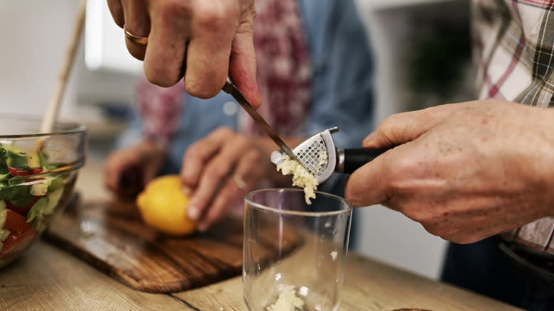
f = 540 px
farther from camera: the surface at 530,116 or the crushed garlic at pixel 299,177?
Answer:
the crushed garlic at pixel 299,177
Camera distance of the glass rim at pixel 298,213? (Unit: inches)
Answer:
13.8 inches
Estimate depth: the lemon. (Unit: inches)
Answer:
21.2 inches
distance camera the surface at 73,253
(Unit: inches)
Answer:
19.4 inches
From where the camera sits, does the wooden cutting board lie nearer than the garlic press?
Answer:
nope
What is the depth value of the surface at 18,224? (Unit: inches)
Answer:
16.0 inches
